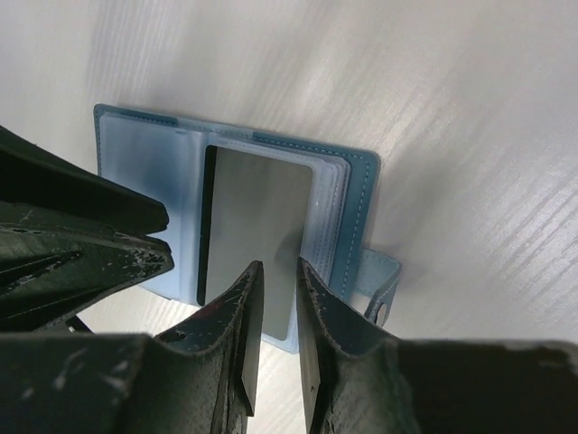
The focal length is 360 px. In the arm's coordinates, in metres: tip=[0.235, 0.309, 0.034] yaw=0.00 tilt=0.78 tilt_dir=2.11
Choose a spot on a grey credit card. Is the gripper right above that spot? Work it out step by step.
Grey credit card: pixel (256, 196)
Where the gripper would land: (292, 259)
Gap right in the picture ~ -0.018 m
Gap up in the picture ~ 0.027 m
Picture right, in the arm's axes = (cos(yaw), sin(yaw)) = (cos(0.00), sin(0.00)) = (1.000, 0.000)
Picture up, in the arm's axes = (-sin(yaw), cos(yaw)) = (0.000, 1.000)
Move = gap right * picture right + gap up * picture up = -0.018 * (1.000, 0.000) + 0.027 * (0.000, 1.000) = (-0.018, 0.027) m
Goal = tip + move = (0.235, 0.309) + (-0.018, 0.027) = (0.217, 0.336) m
Distance to move = sqrt((-0.018)**2 + 0.027**2) = 0.032 m
Lined up (within 0.02 m)? 0.032 >= 0.02, so no
